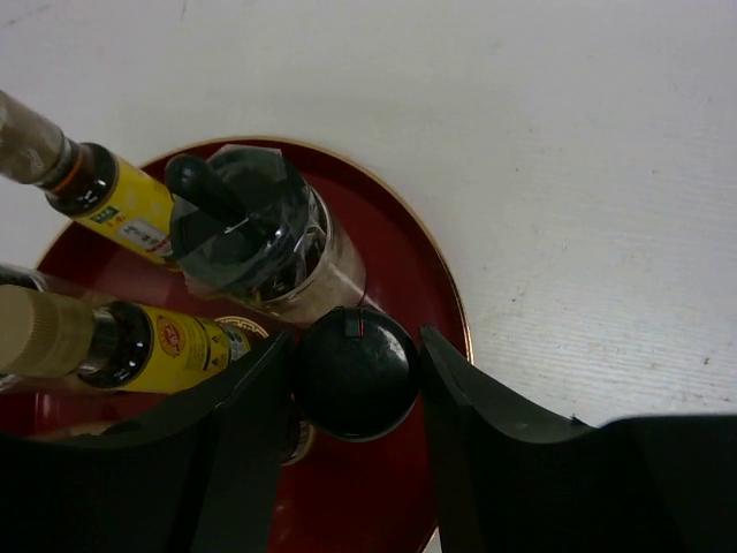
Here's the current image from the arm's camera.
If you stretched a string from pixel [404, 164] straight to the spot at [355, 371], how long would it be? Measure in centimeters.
Pixel [404, 164] and the spot at [355, 371] sit about 19.3cm from each other.
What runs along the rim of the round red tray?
A thin gold-coloured line runs along its rim.
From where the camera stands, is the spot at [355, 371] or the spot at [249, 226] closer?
Between the spot at [355, 371] and the spot at [249, 226], the lens is nearest to the spot at [355, 371].
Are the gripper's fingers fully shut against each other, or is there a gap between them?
There's a gap between them
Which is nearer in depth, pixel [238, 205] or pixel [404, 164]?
Out of pixel [238, 205] and pixel [404, 164], closest to the camera is pixel [238, 205].
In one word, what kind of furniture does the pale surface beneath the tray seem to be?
Table
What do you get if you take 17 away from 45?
Twenty-eight
